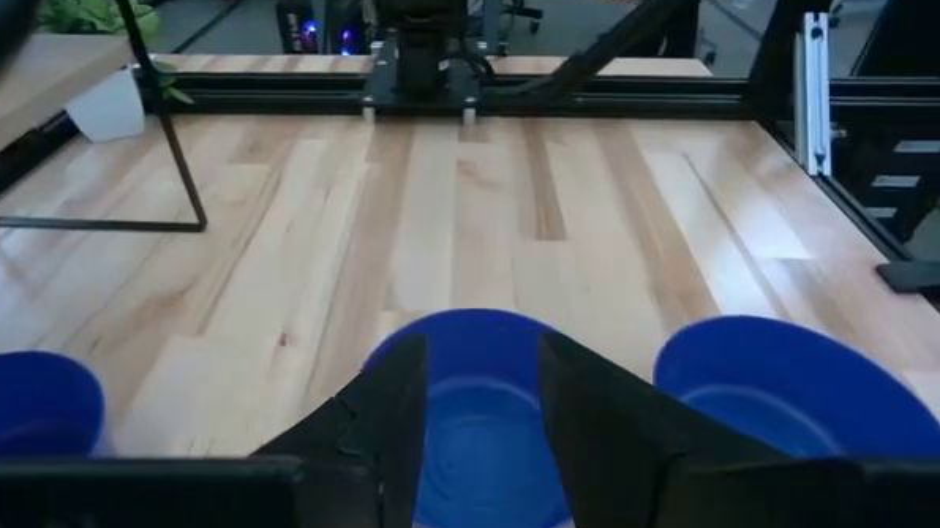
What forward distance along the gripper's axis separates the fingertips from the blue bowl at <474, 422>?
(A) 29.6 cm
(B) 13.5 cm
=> B
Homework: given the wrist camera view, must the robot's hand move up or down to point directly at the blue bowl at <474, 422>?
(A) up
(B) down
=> B
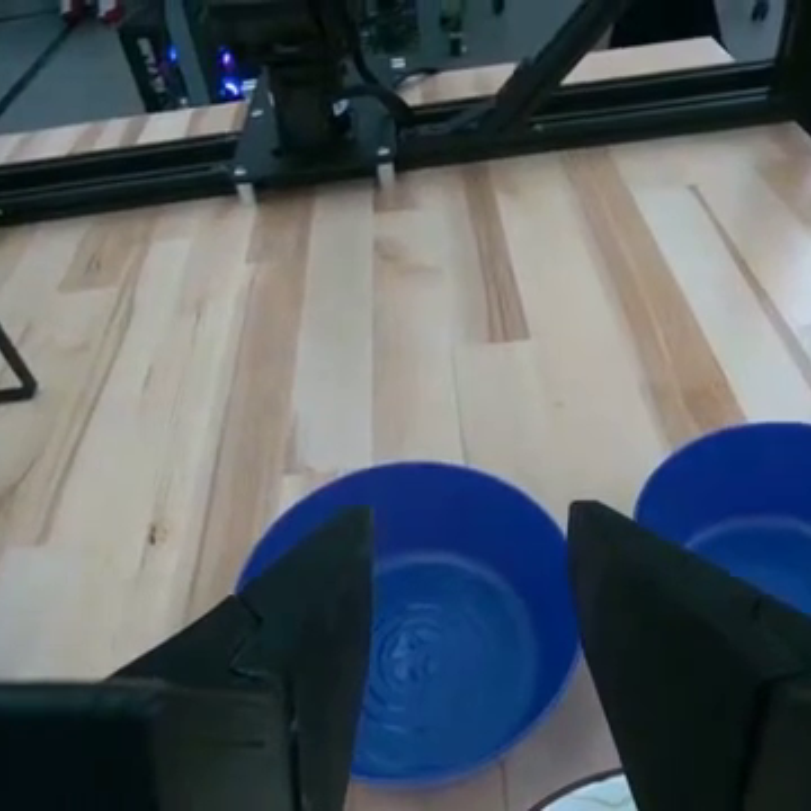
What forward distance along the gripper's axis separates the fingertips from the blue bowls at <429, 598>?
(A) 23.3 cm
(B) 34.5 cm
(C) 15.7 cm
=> C
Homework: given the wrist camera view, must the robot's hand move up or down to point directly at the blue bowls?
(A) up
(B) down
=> B
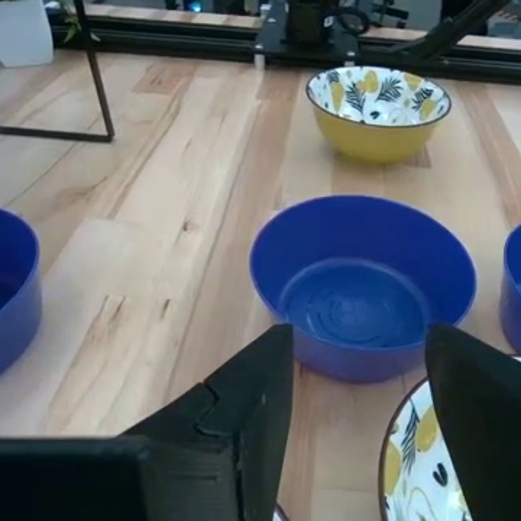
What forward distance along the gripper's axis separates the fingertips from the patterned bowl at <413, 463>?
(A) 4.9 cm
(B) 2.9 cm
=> A
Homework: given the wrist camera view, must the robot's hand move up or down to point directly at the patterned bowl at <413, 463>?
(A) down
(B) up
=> A
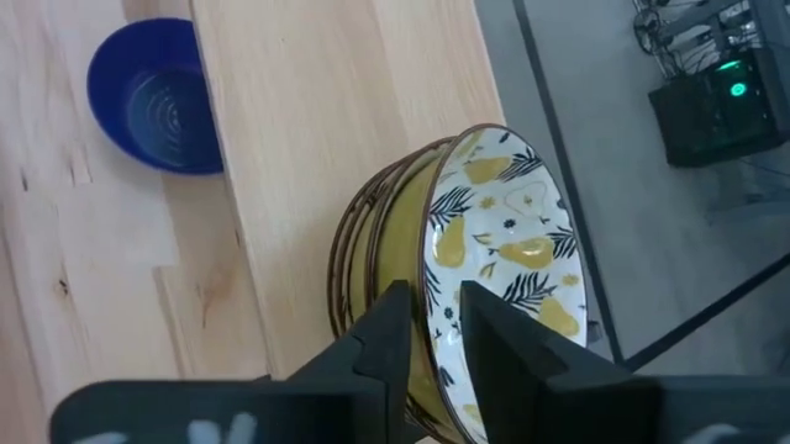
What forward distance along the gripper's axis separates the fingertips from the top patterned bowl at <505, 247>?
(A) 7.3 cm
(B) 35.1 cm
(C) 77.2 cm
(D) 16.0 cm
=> A
